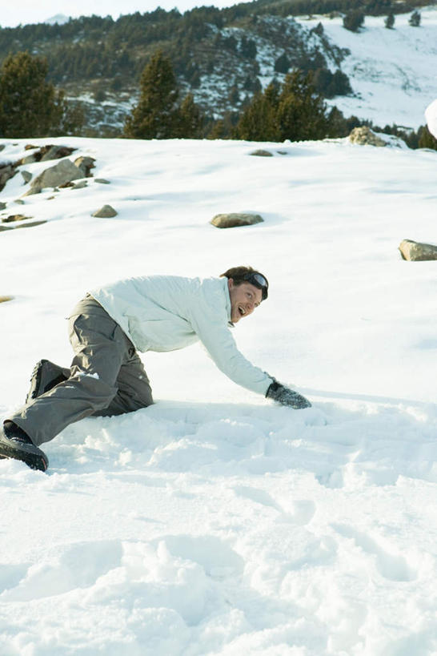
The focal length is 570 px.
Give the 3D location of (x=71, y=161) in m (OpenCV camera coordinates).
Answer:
(-3.97, -4.50, 15.38)

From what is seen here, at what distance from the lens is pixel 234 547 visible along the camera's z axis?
2219 millimetres

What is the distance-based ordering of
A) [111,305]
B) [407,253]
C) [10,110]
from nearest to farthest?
[111,305] → [407,253] → [10,110]

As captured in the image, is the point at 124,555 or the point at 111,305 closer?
the point at 124,555

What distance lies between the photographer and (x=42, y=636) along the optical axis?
1.72m

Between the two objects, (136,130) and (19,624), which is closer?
(19,624)

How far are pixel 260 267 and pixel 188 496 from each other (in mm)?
4669

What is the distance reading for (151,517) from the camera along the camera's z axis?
2414 millimetres

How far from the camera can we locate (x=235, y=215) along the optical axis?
30.2 feet

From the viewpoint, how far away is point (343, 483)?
2752mm

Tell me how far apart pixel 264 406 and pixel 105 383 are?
41.6 inches

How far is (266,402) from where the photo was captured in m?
3.66

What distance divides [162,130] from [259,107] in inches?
240

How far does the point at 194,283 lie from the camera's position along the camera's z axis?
345 cm

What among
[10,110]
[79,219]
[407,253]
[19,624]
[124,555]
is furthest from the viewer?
[10,110]

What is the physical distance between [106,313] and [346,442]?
1574 millimetres

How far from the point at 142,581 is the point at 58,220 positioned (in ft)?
31.1

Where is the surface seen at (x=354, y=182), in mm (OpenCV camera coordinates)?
(2736, -2920, 11398)

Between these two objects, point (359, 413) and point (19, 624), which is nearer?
point (19, 624)

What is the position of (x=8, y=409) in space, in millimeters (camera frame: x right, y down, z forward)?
(-1353, 526, 3662)

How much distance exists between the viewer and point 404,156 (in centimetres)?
1485

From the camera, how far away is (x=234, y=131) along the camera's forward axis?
3647cm

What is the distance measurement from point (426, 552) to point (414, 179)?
419 inches
